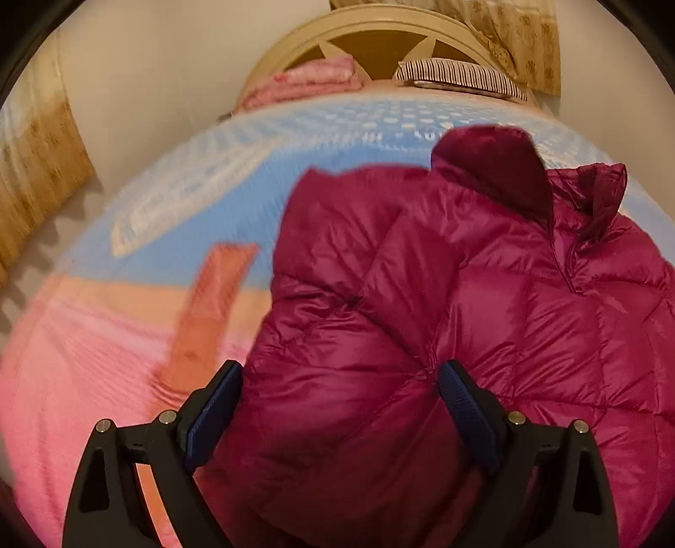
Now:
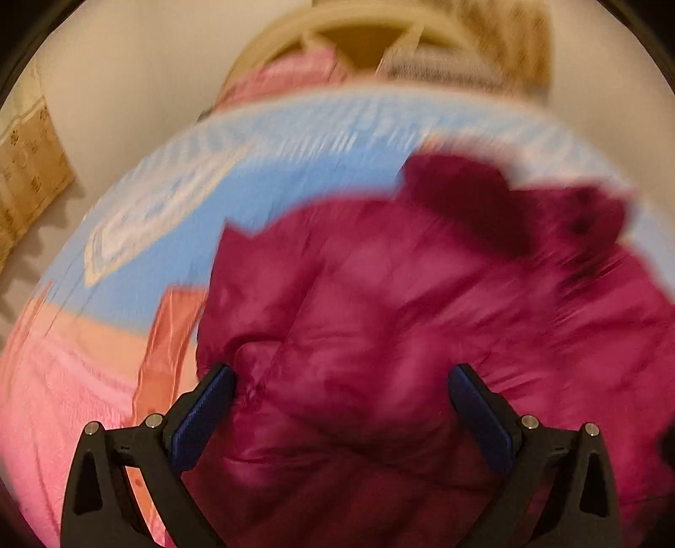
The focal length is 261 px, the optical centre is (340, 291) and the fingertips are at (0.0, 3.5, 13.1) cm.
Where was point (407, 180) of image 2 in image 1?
[442, 154]
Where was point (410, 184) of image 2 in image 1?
[446, 155]
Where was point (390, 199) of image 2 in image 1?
[428, 169]
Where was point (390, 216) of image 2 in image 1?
[429, 182]
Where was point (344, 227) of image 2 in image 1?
[397, 186]
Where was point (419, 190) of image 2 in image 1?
[453, 161]
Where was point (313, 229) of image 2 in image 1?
[376, 182]
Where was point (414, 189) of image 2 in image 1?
[450, 161]
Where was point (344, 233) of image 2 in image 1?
[399, 189]
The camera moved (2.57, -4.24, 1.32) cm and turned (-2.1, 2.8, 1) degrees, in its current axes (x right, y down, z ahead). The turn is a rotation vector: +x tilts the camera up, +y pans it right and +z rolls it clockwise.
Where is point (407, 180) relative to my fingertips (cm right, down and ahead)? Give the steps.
Match in image 1: (442, 154)
Lens distortion: too large to triangulate
Depth ≈ 16.3 cm
Right of the camera ≈ 4.5 cm
Down from the camera ≈ -7.6 cm
Offset = (right, down, depth) - fingertips = (4.5, -7.6, 16.3) - (0.0, 3.5, 13.1) = (4.5, -11.1, 3.2) cm
Would the fingertips close on that exact spot? no
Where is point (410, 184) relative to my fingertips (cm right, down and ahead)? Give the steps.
Match in image 1: (446, 155)
Lens distortion: too large to triangulate
Depth ≈ 15.9 cm
Right of the camera ≈ 4.6 cm
Down from the camera ≈ -7.1 cm
Offset = (right, down, depth) - fingertips = (4.6, -7.1, 15.9) - (0.0, 3.5, 13.1) = (4.6, -10.6, 2.8) cm
Would the fingertips close on that exact spot? no
